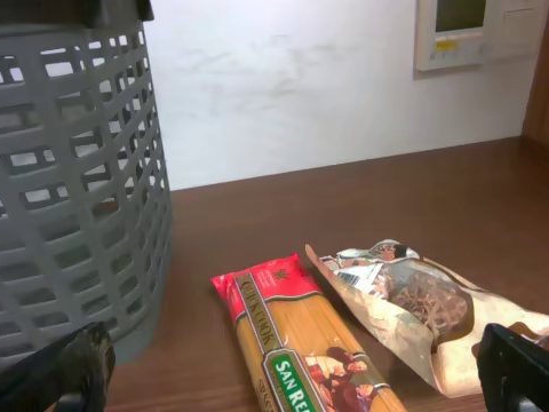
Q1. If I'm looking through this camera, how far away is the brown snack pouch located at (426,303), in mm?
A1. 284 mm

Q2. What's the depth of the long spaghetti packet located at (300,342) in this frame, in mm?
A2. 274 mm

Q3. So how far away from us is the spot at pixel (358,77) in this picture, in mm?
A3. 583 mm

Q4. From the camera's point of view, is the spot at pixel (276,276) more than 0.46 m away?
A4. no

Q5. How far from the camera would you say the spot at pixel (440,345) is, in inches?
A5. 9.8 in

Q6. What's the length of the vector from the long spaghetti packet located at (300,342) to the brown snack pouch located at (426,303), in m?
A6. 0.103 m

